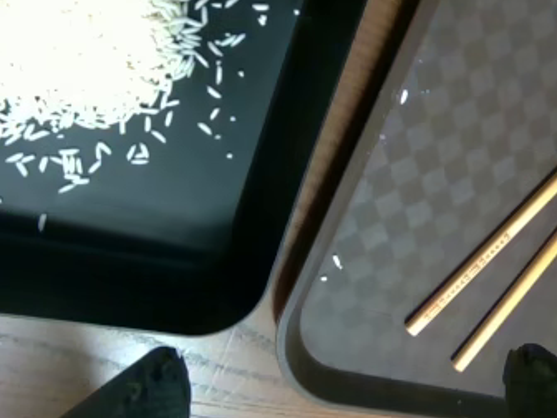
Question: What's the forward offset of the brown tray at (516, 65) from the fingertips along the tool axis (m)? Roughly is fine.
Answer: 0.19 m

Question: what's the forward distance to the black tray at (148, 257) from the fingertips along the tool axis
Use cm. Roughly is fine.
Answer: 12 cm

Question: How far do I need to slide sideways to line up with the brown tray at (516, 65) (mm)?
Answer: 84 mm right

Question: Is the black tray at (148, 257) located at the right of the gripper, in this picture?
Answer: no

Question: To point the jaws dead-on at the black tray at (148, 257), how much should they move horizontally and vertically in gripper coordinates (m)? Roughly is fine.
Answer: 0.08 m left, 0.06 m down

